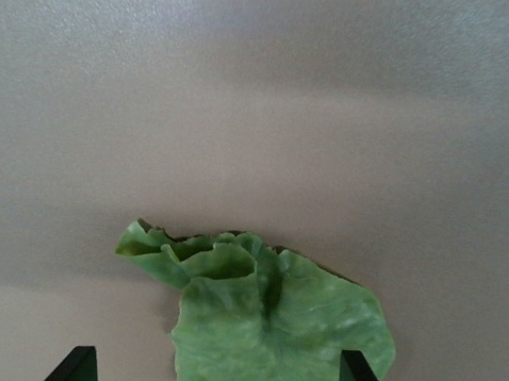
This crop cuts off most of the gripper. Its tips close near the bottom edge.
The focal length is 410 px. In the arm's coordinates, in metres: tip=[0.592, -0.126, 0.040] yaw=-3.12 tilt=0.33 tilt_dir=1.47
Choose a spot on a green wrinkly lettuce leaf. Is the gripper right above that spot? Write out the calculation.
Green wrinkly lettuce leaf: pixel (268, 320)
Spot straight below the gripper: (224, 325)
Offset right in the image ~ 0.021 m
Offset up in the image ~ -0.004 m
Image right, in the arm's axes = (cos(yaw), sin(yaw)) = (cos(-3.12), sin(-3.12)) = (-1.000, -0.022)
Image up, in the arm's axes = (-sin(yaw), cos(yaw)) = (0.022, -1.000)
Move = offset right * image right + offset up * image up = 0.021 * (-1.000, -0.022) + (-0.004) * (0.022, -1.000) = (-0.021, 0.004) m
Target = tip + move = (0.592, -0.126) + (-0.021, 0.004) = (0.571, -0.122) m
Distance to move = sqrt((-0.021)**2 + 0.004**2) = 0.021 m
Lined up (within 0.02 m)? 0.021 >= 0.02, so no
